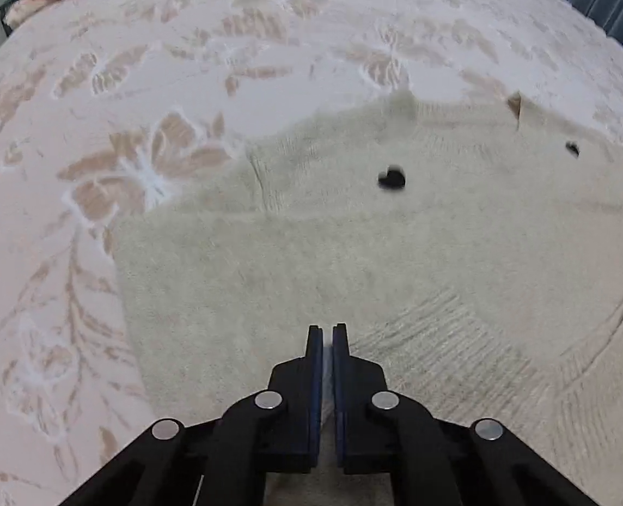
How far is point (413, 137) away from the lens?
0.233 metres

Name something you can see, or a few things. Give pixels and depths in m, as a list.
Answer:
- pink butterfly-pattern cover [55,199]: 0.199 m
- small beige knit sweater [383,242]: 0.187 m

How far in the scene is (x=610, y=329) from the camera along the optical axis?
164 mm

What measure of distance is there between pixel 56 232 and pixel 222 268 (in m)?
0.136

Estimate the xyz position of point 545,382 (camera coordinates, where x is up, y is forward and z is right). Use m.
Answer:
(-0.075, 0.146, 0.132)

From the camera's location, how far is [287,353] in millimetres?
152

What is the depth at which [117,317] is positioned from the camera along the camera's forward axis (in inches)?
6.57

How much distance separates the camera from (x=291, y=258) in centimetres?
17.8

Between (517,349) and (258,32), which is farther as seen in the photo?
(258,32)

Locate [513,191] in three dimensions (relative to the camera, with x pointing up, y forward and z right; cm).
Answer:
(4.6, 21.7, 15.2)

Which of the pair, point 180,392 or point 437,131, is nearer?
point 180,392

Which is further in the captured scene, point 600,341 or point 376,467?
point 600,341

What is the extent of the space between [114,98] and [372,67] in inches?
9.96

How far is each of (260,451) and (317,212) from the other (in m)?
0.146

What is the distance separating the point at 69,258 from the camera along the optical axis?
17.9 centimetres

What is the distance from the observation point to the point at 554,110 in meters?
0.294

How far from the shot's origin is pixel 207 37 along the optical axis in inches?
12.16

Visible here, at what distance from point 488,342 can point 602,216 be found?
0.633ft
